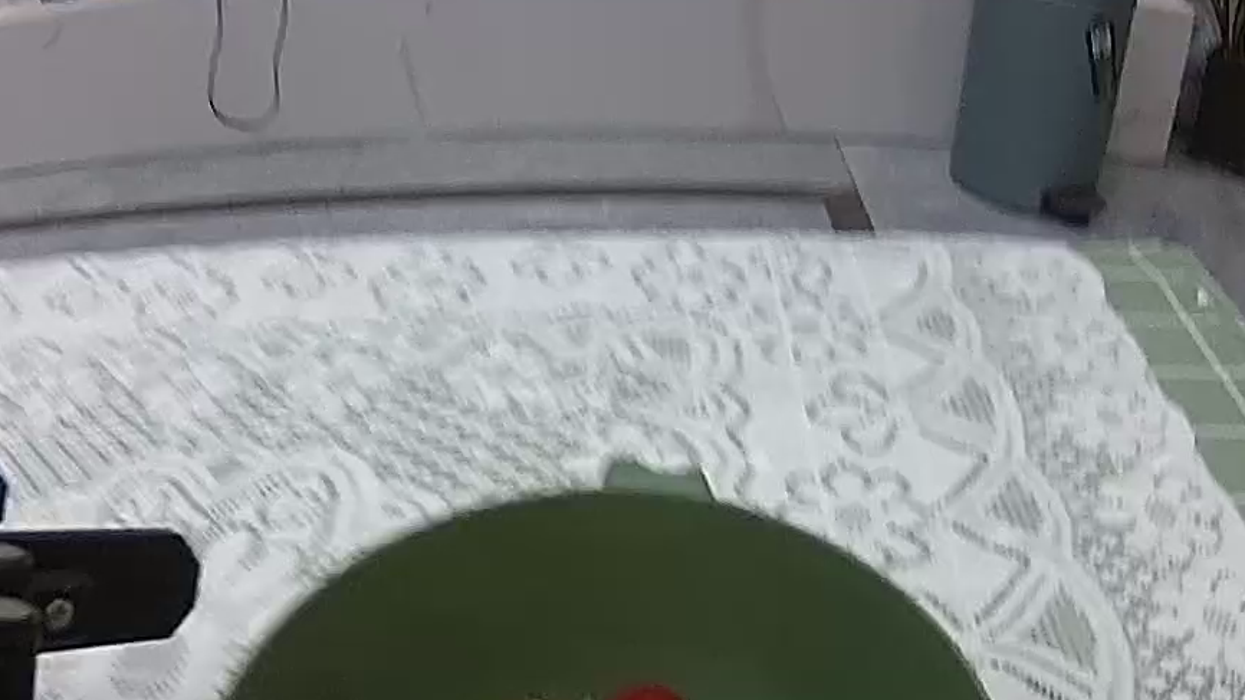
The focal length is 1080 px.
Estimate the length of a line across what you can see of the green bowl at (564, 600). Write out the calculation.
Actual size ≈ 17.9 cm
Edges: (291, 614), (958, 652)
Size in pixels = √((958 - 291)² + (652 - 614)²) = 668 px
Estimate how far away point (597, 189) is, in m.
1.609
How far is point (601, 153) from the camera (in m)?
1.707
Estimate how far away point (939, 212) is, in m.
1.569
